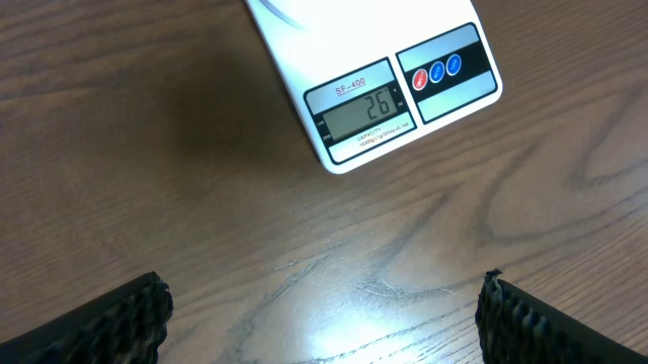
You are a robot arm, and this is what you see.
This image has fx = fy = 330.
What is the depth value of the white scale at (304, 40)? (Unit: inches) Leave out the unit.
8.9
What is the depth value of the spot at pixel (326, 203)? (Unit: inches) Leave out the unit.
9.5
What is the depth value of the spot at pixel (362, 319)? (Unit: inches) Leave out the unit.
9.5
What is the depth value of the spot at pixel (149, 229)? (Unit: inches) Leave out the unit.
8.9
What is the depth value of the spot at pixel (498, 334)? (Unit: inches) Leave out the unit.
3.5
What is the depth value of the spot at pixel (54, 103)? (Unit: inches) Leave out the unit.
8.8
